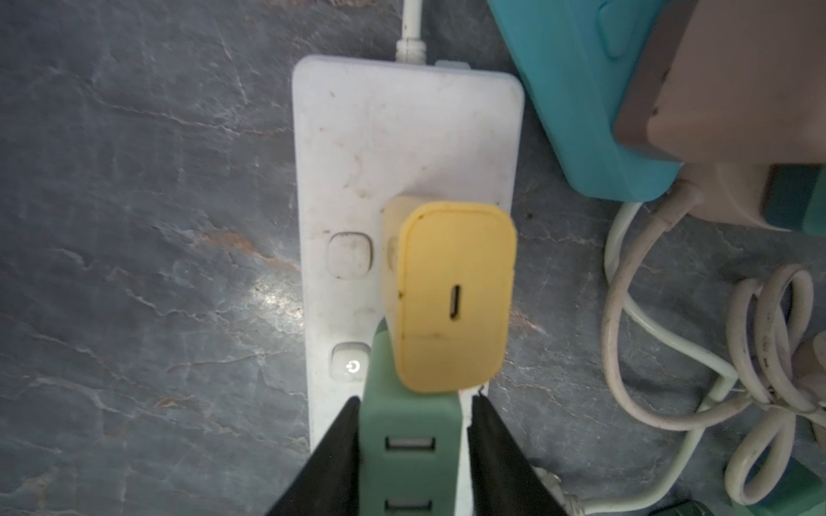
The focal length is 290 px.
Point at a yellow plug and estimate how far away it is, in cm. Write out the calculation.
Pixel: (456, 295)
Endpoints: (439, 391), (451, 201)
Size in pixels = √((451 - 439)² + (391 - 201)²) = 190 px
Physical size ≈ 4.4 cm
Distance = focal length · physical size / size in pixels = 290 · 4.4 / 190 = 6.7 cm
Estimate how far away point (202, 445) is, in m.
0.15
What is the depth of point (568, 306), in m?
0.15
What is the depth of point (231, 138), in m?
0.12
